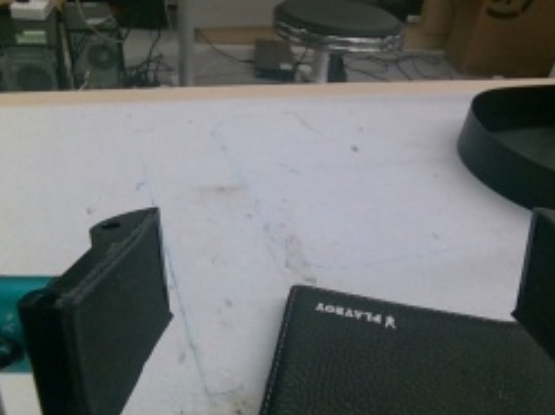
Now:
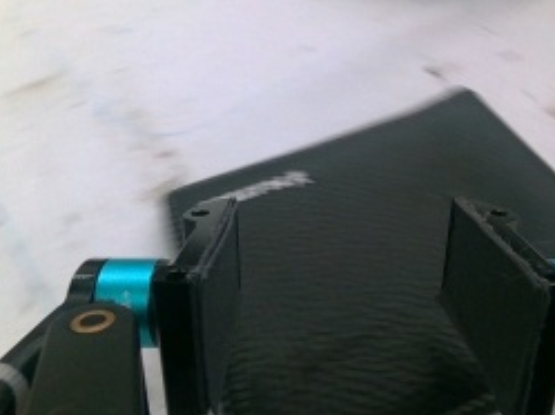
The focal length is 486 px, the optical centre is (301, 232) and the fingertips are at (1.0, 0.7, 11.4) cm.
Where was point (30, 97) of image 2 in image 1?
[216, 197]
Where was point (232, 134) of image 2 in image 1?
[363, 282]
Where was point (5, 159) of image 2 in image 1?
[187, 238]
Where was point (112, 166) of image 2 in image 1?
[267, 274]
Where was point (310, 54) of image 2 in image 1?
[437, 242]
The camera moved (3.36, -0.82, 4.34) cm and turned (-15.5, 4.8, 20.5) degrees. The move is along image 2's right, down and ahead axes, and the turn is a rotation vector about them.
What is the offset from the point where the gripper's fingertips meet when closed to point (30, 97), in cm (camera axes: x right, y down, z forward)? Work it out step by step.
In image 1: (216, 197)
Lens distortion: small
Without the rotation = (216, 197) rotated by (15.5, -4.8, -20.5) degrees = (137, 103)
Disparity in x = 137 − 30 = 107 px
Pixels from centre = 137 − 301 = -164 px
Depth = (focal length × move right − pixels from centre × move ahead) / disparity = (486 × 3.36 − (-164) × 4.34) / 107 = (1632.96 − (-711.76)) / 107 = 2344.72 / 107 = 21.9 cm
Right of the camera ≈ -12.4 cm
Down from the camera ≈ -6.2 cm
Offset = (right, down, depth) − fingertips = (-12.4, -6.2, 21.9) − (1.0, 0.7, 11.4) = (-13.4, -6.9, 10.5) cm
Between the fingers? no
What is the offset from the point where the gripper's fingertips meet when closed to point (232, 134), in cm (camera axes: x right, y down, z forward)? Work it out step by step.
In image 1: (363, 282)
Lens distortion: small
Without the rotation = (363, 282) rotated by (15.5, -4.8, -20.5) degrees = (313, 134)
Disparity in x = 313 − 232 = 81 px
Pixels from centre = 313 − 301 = 12 px
Depth = (focal length × move right − pixels from centre × move ahead) / disparity = (486 × 3.36 − 12 × 4.34) / 81 = (1632.96 − 52.08) / 81 = 1580.88 / 81 = 19.5 cm
Right of the camera = (x − centre x) × depth / focal length = (232 − 301) × 19.5 / 486 = -2.8 cm
Down from the camera = (y − centre y) × depth / focal length = (134 − 232) × 19.5 / 486 = -3.9 cm
Offset = (right, down, depth) − fingertips = (-2.8, -3.9, 19.5) − (1.0, 0.7, 11.4) = (-3.8, -4.6, 8.1) cm
Between the fingers? no
